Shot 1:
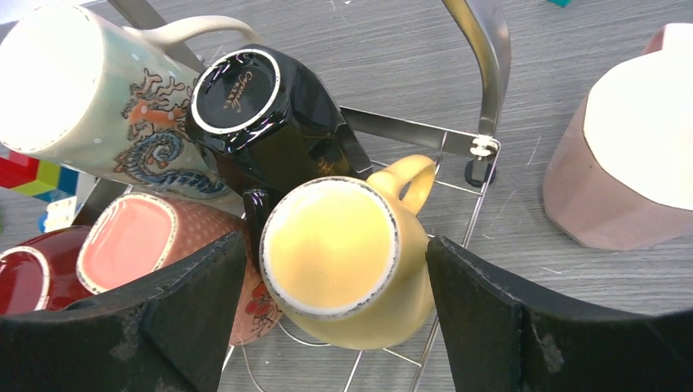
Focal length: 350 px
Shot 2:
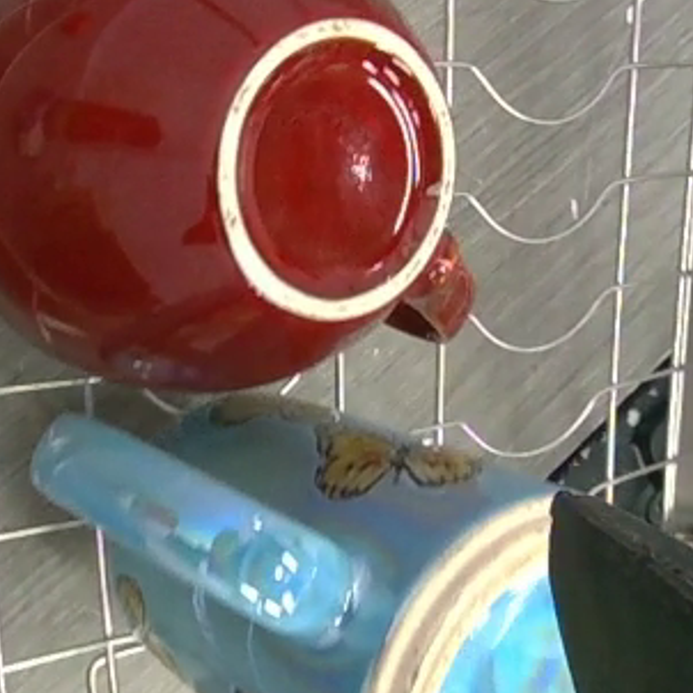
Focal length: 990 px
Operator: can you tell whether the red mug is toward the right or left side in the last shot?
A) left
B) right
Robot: A) left
